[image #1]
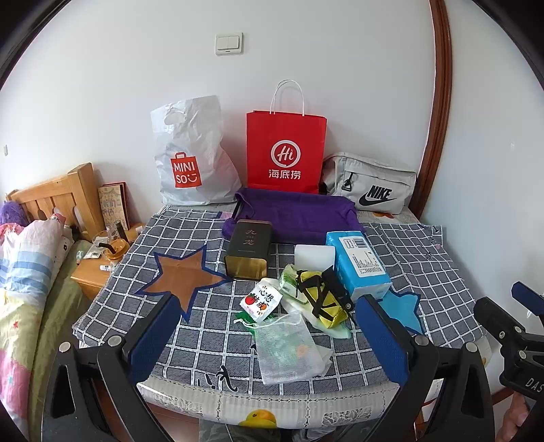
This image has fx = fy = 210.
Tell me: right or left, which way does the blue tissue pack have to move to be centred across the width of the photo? left
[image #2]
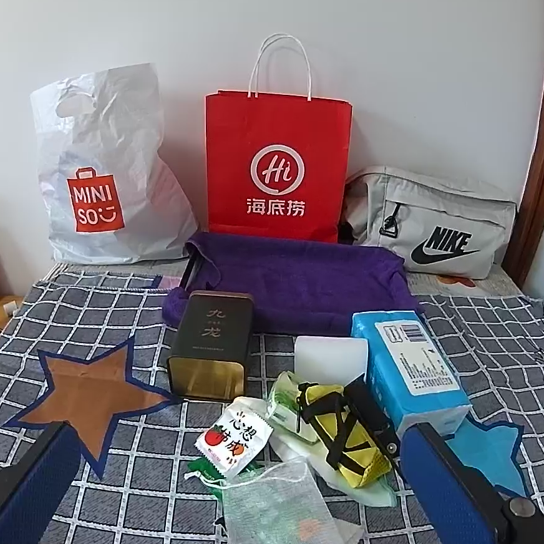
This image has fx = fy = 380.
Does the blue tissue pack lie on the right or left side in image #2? right
